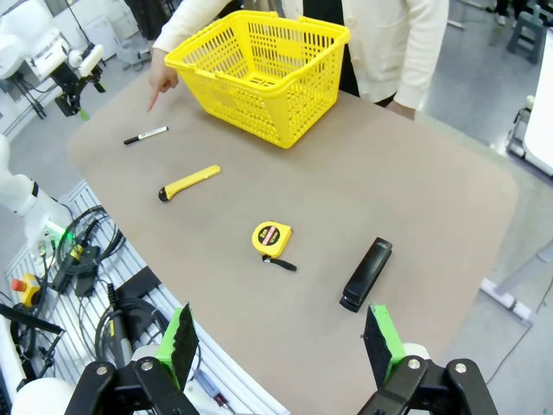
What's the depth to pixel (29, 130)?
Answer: The camera is 304.3 centimeters from pixel (29, 130).
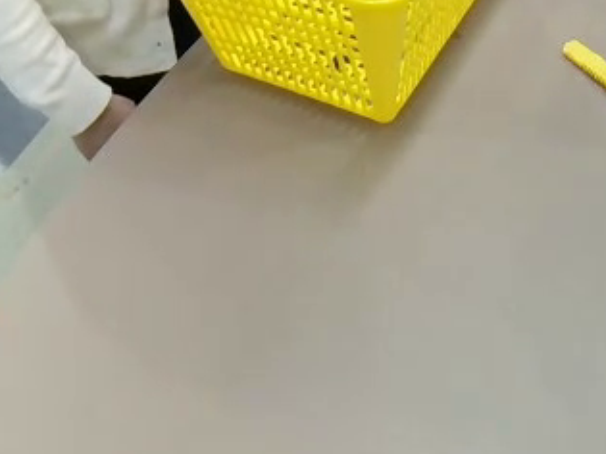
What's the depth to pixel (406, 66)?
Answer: The camera is 55.8 centimeters from pixel (406, 66).
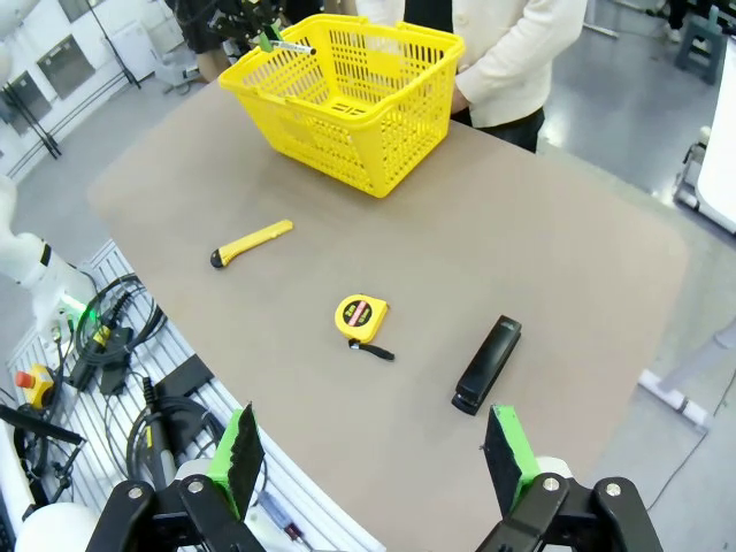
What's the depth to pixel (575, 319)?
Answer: The camera is 48.9 centimeters from pixel (575, 319).
